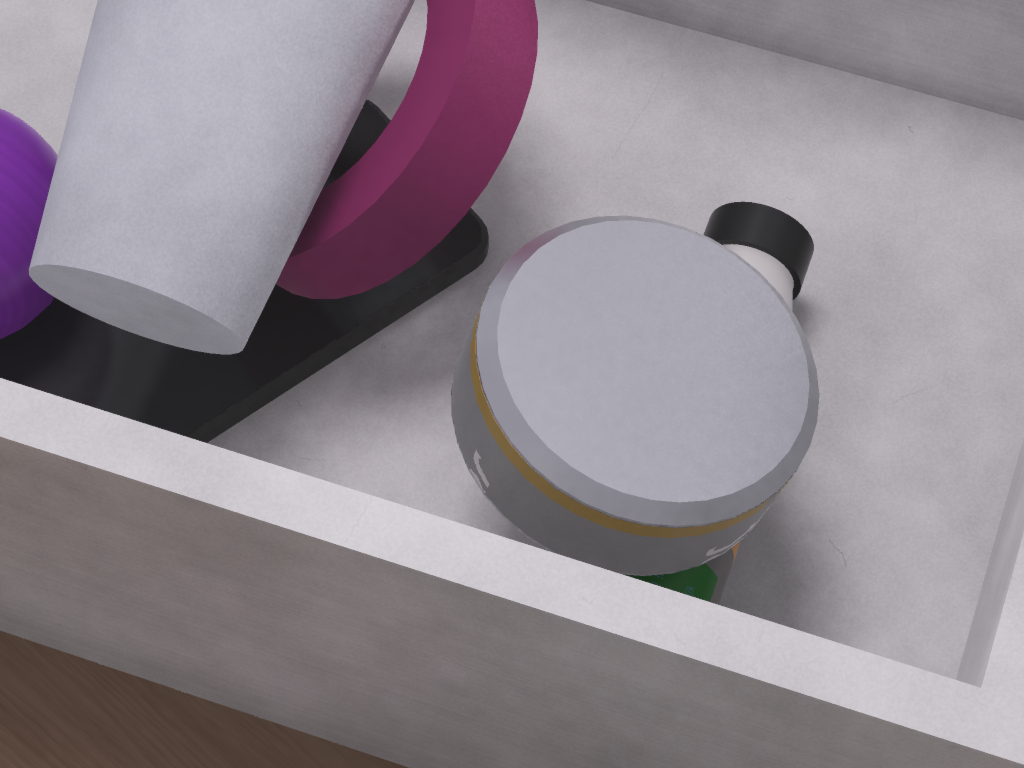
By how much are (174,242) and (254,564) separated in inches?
3.35

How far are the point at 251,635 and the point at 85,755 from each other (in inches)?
2.83

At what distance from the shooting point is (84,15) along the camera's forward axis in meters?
0.725

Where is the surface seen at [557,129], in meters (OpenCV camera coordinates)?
(0.013, -0.075, 0.704)

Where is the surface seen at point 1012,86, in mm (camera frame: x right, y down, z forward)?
(145, -86, 694)

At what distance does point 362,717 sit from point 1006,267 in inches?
9.02

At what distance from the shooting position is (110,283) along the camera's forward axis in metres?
0.572

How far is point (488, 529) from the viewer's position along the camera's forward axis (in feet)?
2.094

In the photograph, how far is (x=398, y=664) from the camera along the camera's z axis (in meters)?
0.551

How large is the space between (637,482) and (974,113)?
216 millimetres

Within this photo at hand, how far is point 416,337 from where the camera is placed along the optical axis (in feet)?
2.192

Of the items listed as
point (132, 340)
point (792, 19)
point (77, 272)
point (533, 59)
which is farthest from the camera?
point (792, 19)

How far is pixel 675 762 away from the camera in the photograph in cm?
54.4

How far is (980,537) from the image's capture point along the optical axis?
2.089 ft

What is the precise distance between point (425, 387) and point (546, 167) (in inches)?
3.19

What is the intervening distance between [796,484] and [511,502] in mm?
111

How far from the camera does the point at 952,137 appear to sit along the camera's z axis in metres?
0.702

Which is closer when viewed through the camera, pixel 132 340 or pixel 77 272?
pixel 77 272

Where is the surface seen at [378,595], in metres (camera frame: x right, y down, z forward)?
(-0.029, 0.046, 0.521)

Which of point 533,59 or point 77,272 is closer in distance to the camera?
point 77,272

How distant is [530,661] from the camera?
52.3 cm

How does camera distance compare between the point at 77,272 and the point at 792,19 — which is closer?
the point at 77,272

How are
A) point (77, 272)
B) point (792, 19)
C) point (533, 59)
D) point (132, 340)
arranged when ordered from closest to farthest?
point (77, 272), point (533, 59), point (132, 340), point (792, 19)
